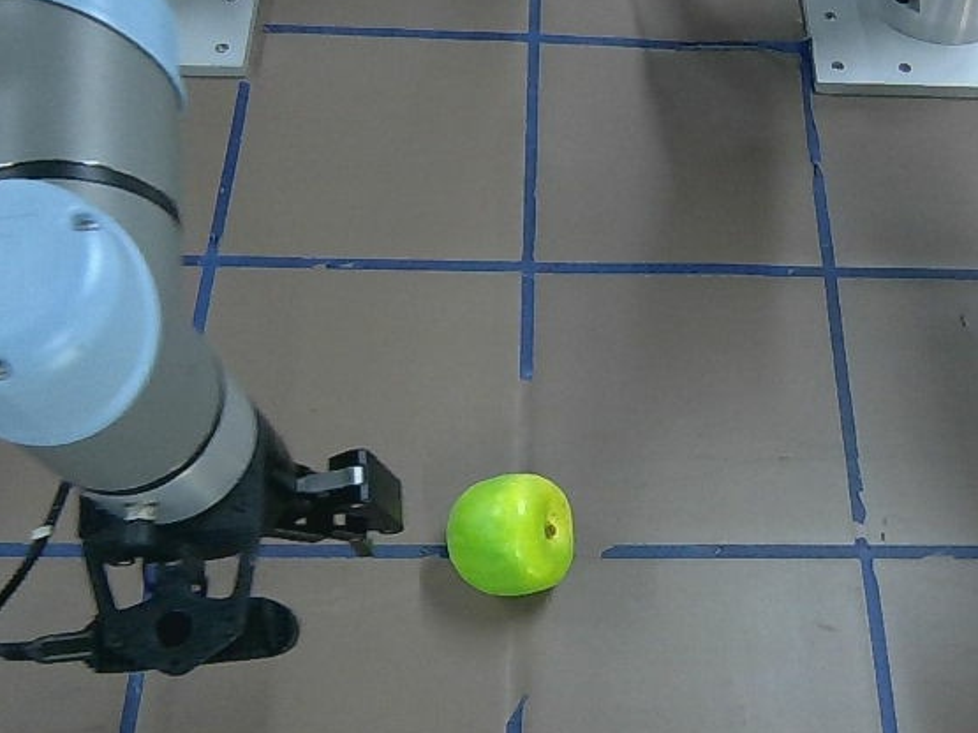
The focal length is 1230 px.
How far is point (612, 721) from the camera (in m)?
0.80
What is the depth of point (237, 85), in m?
1.05
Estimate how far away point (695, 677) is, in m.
0.81
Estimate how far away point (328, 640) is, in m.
0.81
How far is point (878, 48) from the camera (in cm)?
109.0
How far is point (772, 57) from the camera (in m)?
1.09
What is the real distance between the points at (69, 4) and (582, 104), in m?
0.63
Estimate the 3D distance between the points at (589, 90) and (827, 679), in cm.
53.9
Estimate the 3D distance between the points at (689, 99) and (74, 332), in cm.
75.5
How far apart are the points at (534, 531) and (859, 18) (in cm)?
58.9
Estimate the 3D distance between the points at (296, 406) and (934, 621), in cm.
48.0
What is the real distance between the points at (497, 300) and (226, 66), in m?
0.33
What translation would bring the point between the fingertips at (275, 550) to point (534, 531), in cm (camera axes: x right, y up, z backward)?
13.5, -0.4, -11.1
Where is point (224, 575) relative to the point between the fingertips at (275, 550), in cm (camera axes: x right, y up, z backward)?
-7.9, -4.0, -15.8
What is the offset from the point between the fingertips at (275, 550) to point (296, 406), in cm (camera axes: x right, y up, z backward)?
-4.8, 7.3, -22.6
